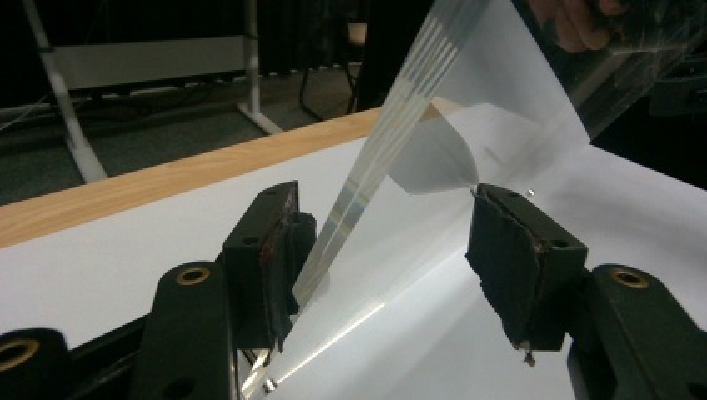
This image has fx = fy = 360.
Q: Which of the point at [20, 165] and the point at [84, 197] is at the greater distance from the camera?
A: The point at [20, 165].
Q: Say whether the point at [174, 230] is located less than 40 cm from the camera that shot this.
A: Yes.
Q: Looking at this photo, what's the depth of the point at [302, 147]? Roughly is fine.
A: 45 cm.
Q: Find the depth of the point at [179, 107]. Roughly is fine.
A: 190 cm.
